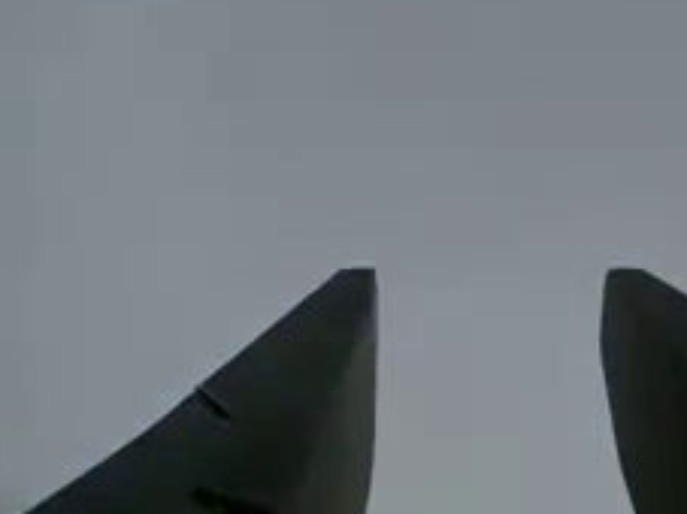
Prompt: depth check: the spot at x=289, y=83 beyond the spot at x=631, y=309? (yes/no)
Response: yes

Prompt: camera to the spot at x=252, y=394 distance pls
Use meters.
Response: 0.077 m

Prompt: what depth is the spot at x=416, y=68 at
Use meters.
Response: 0.173 m

